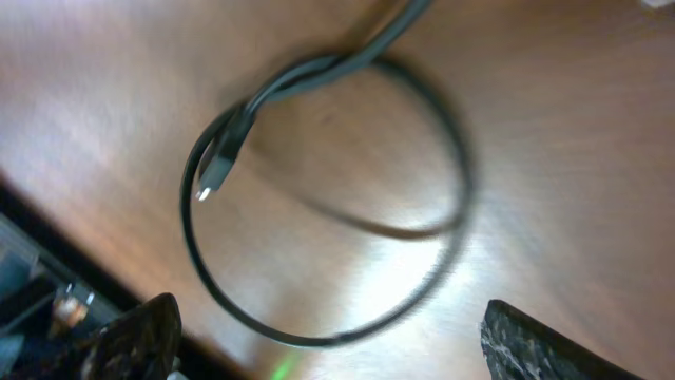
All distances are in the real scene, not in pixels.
Query: What's the straight distance from the spot at x=25, y=230 over to the spot at x=280, y=198?
Result: 10.9 inches
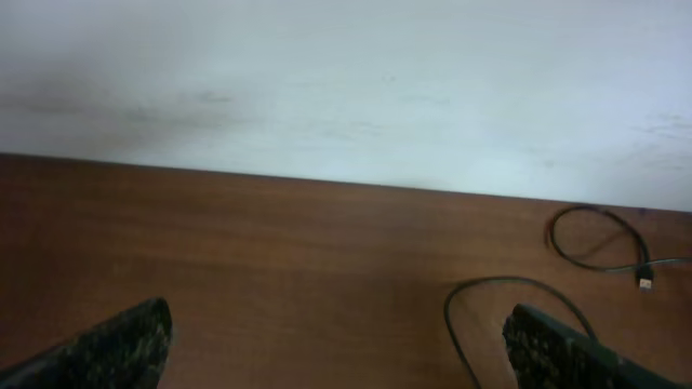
Query: What's the straight distance from the spot at x=323, y=217 over to the white wall @ x=323, y=88?
Result: 8.6 inches
